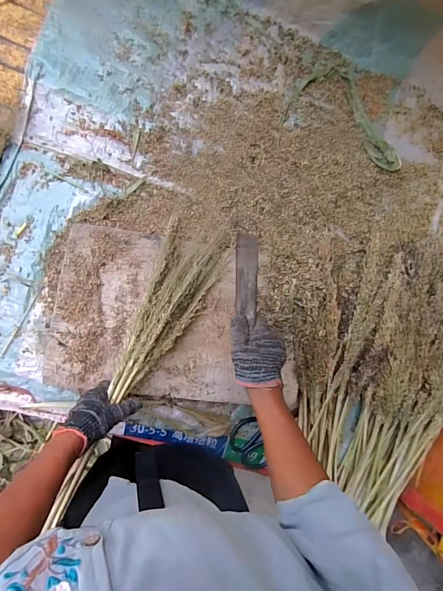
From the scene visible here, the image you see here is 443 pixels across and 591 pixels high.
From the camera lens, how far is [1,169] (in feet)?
2.125

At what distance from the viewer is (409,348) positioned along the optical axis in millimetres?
672

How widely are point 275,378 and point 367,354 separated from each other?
0.280 meters

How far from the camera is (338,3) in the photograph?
0.696m

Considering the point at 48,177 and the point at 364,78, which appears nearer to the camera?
the point at 48,177

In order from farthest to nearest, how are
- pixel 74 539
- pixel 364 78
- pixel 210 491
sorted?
pixel 364 78 > pixel 210 491 > pixel 74 539

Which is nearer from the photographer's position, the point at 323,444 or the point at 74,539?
the point at 74,539

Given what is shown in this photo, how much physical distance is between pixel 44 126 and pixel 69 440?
587 millimetres

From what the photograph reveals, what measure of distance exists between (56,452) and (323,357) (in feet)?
1.605

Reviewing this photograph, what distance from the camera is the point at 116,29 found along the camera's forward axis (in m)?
0.702

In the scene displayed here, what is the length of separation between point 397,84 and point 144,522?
0.975m

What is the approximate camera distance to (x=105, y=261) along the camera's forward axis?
25.10 inches

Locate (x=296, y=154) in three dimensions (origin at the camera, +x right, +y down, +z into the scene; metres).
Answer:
(0.164, -0.309, 0.743)

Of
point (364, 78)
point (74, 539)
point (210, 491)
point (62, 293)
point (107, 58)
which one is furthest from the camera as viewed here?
point (364, 78)

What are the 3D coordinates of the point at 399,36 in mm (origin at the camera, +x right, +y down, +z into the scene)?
(375, -544, 715)

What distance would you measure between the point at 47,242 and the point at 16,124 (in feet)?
0.765

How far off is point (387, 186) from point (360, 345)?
379 millimetres

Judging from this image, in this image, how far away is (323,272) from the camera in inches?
26.70

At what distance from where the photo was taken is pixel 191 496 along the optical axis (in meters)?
0.482

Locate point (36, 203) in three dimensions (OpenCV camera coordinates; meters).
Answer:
(-0.360, -0.180, 0.663)

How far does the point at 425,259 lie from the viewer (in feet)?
2.273

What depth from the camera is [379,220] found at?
773 millimetres

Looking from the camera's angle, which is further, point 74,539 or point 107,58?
point 107,58
